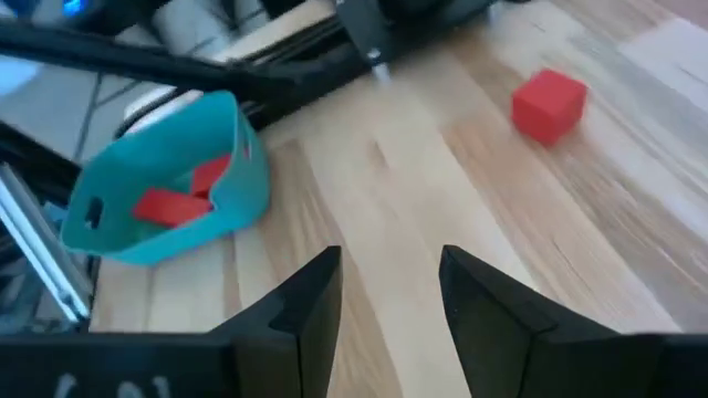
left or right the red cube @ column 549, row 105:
right
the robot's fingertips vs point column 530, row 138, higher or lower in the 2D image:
lower
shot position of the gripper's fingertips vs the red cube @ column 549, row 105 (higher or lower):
lower
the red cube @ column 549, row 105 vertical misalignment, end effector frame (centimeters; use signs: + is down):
-3.6
